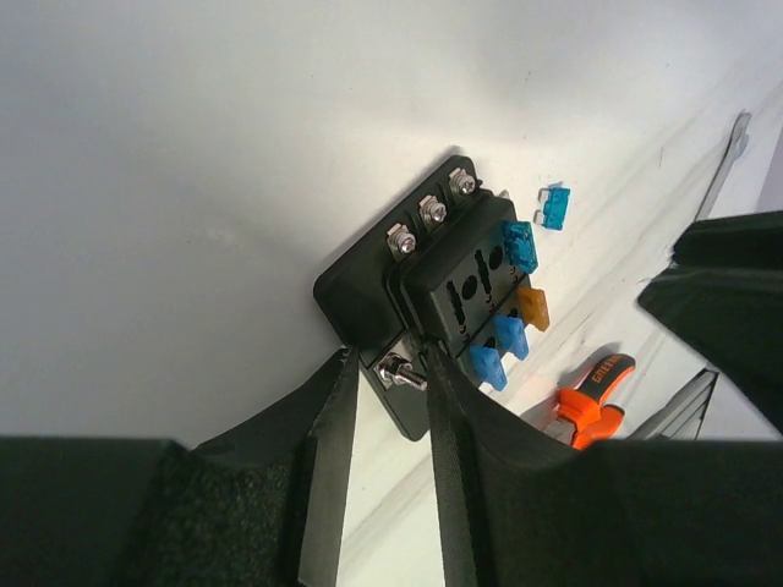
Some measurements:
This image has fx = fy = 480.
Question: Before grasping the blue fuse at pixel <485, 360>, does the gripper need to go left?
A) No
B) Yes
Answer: A

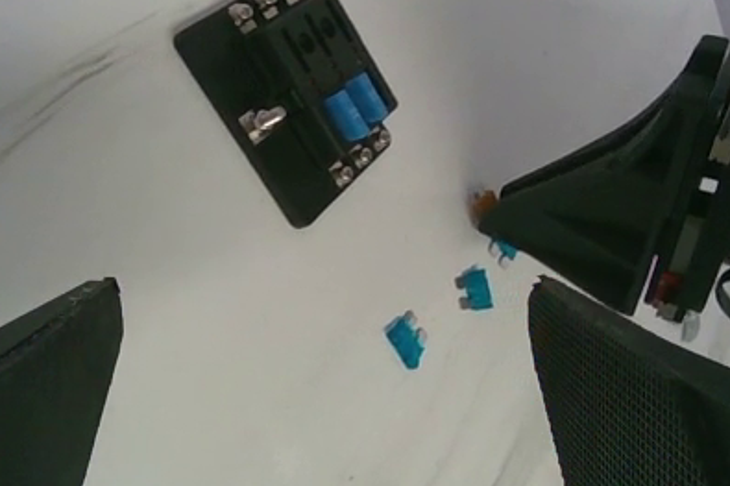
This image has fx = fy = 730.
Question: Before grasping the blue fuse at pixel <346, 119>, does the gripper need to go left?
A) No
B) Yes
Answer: A

